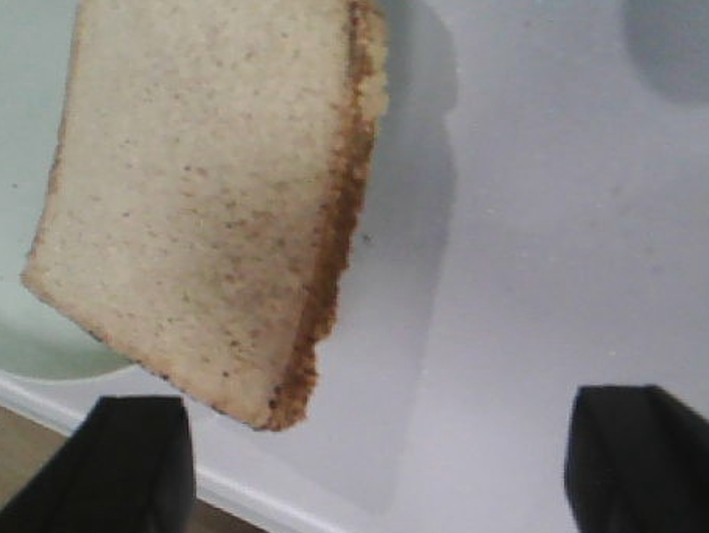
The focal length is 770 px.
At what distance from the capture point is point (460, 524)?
7.94 inches

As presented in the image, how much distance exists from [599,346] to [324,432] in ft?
0.263

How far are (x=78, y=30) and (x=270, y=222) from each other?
3.64 inches

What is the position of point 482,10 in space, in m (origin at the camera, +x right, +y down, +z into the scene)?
(0.032, -0.064, 0.191)

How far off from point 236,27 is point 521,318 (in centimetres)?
9.8

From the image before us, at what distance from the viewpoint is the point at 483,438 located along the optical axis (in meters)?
0.197

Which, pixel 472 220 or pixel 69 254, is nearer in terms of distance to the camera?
pixel 472 220

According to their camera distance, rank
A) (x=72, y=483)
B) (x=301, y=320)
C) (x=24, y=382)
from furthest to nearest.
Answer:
(x=24, y=382), (x=301, y=320), (x=72, y=483)

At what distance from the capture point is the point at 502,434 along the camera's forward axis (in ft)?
0.640

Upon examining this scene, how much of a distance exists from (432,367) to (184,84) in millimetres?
95

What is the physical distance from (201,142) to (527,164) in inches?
3.12

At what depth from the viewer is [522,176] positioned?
0.189 meters

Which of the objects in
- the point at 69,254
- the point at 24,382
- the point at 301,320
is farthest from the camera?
the point at 24,382

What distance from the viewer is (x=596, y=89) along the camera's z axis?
0.180 meters

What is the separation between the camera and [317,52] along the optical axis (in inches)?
6.45

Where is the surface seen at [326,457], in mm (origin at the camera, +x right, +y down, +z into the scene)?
(-8, 54, 219)

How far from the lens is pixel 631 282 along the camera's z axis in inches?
7.05

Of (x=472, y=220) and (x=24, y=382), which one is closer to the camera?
(x=472, y=220)

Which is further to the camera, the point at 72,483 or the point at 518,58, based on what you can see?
the point at 518,58

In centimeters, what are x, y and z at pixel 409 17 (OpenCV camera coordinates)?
(1.4, -6.5, 19.9)

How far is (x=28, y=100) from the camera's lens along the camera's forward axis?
0.258 m

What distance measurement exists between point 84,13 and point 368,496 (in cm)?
15.4

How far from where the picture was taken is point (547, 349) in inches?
7.41
